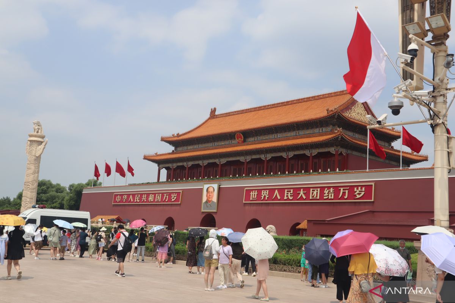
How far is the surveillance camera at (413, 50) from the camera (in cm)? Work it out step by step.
Edges: (414, 41), (414, 58)
Physical span ≈ 35.2 cm
Span in pixels = 58 − 41 = 17 px
Focal length ≈ 460 px
Depth = focal length × physical span / span in pixels = 460 × 35.2 / 17 = 952.5 cm
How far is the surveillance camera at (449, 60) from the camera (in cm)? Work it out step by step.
Edges: (449, 53), (449, 68)
Physical span ≈ 32.5 cm
Span in pixels = 68 − 53 = 15 px
Depth = focal length × physical span / span in pixels = 460 × 32.5 / 15 = 996.7 cm
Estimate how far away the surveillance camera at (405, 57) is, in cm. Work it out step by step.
Edges: (397, 53), (413, 59)
Physical span ≈ 36.8 cm
Span in pixels = √((413 − 397)² + (59 − 53)²) = 17 px
Depth = focal length × physical span / span in pixels = 460 × 36.8 / 17 = 995.8 cm
